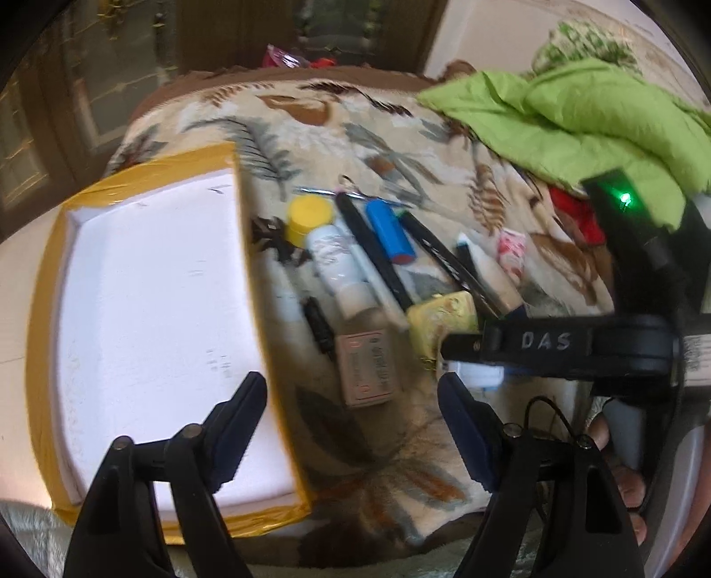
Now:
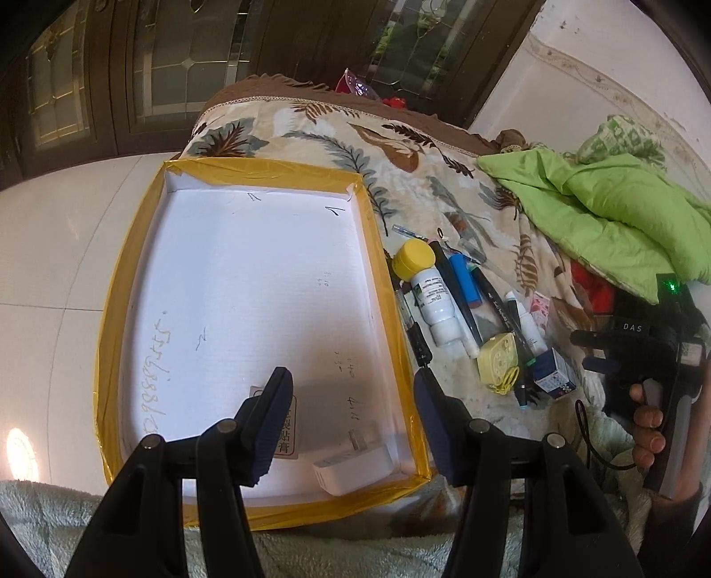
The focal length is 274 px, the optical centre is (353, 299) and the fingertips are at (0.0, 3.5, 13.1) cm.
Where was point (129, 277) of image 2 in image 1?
[46, 319]
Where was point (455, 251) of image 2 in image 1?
[372, 199]
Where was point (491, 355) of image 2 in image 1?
[426, 321]
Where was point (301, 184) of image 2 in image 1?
[182, 175]
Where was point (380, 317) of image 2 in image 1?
[250, 300]
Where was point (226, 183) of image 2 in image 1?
[118, 201]
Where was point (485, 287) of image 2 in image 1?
[419, 234]
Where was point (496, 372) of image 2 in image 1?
[434, 342]
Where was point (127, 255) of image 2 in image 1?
[40, 300]
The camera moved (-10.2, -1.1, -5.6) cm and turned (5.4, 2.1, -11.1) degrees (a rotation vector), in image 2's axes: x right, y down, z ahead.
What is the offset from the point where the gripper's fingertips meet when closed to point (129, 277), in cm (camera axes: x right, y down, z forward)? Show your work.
In image 1: (46, 319)
Lens distortion: too large to triangulate
Depth ≈ 17.4 cm
Right of the camera ≈ -18.8 cm
Down from the camera ≈ -1.9 cm
Offset = (right, down, depth) − fingertips = (-18.8, -1.9, 17.4) − (0.0, 3.5, 13.1) = (-18.8, -5.4, 4.3) cm
Would closing now pinch that exact spot? no
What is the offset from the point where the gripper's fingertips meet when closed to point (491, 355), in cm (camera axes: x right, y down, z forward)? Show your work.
In image 1: (426, 321)
Lens distortion: too large to triangulate
Depth ≈ 25.1 cm
Right of the camera ≈ 14.1 cm
Down from the camera ≈ 5.6 cm
Offset = (right, down, depth) − fingertips = (14.1, 5.6, 25.1) − (0.0, 3.5, 13.1) = (14.1, 2.1, 12.0) cm
Would closing now pinch that exact spot? no
